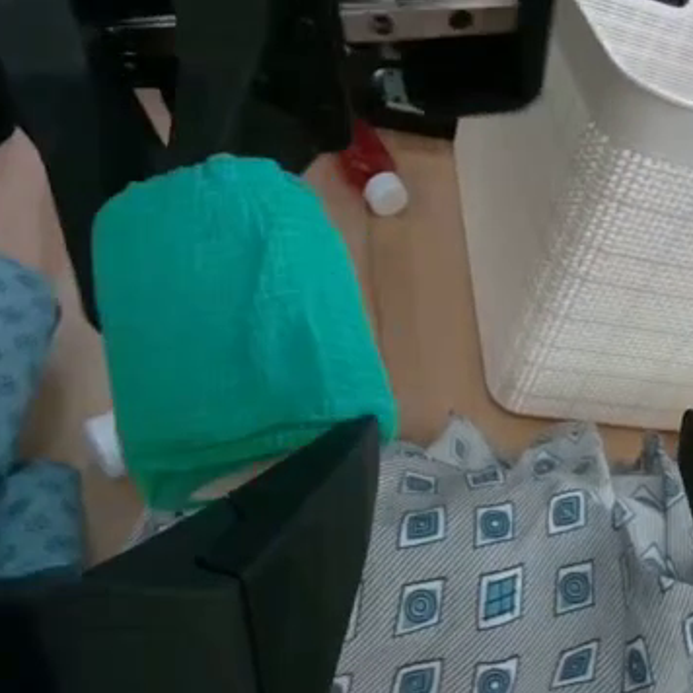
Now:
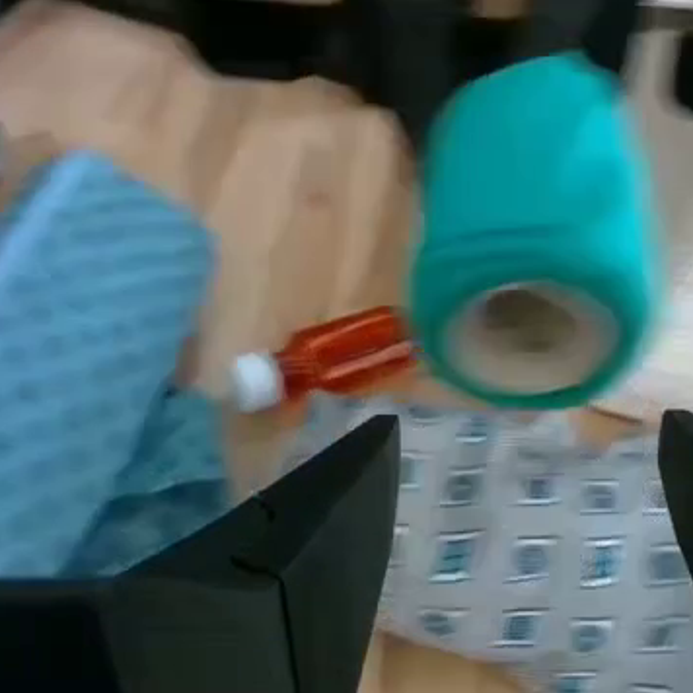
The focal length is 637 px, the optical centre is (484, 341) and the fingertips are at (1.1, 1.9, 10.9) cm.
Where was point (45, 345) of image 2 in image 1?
out of view
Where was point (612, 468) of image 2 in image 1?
[507, 488]
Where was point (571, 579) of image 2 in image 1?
[466, 621]
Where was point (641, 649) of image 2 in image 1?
[553, 684]
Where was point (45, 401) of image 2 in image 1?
out of view
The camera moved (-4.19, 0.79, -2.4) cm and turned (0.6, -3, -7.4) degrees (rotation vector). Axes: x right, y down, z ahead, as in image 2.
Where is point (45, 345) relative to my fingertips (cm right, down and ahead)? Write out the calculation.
In image 1: out of view, so can't triangulate
Depth by eye ~ 24.2 cm
Right of the camera ~ -16.9 cm
Down from the camera ~ 0.1 cm
Offset = (right, down, depth) - fingertips = (-16.9, 0.1, 24.2) - (1.1, 1.9, 10.9) = (-18.0, -1.8, 13.3) cm
Would closing now pinch that exact spot? no
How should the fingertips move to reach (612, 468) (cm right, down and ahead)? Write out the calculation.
In image 1: (507, 488)
Lens distortion: small
With the camera's turn undone = (507, 488) rotated by (-0.6, 3, 7.4) degrees = (521, 499)
Parallax in x = 521 - 612 = -91 px
Pixels from centre = 521 - 484 = 37 px
Depth = (focal length * move right - pixels from centre * move ahead) / parallax = (637 * (-4.19) - 37 * (-2.4)) / (-91) = (-2669.03 - (-88.8)) / (-91) = -2580.23 / (-91) = 28.4 cm
Right of the camera = (x - centre x) * depth / focal length = (612 - 484) * 28.4 / 637 = 5.7 cm
Down from the camera = (y - centre y) * depth / focal length = (468 - 341) * 28.4 / 637 = 5.7 cm
Offset = (right, down, depth) - fingertips = (5.7, 5.7, 28.4) - (1.1, 1.9, 10.9) = (4.6, 3.8, 17.5) cm
Would closing now pinch that exact spot? no
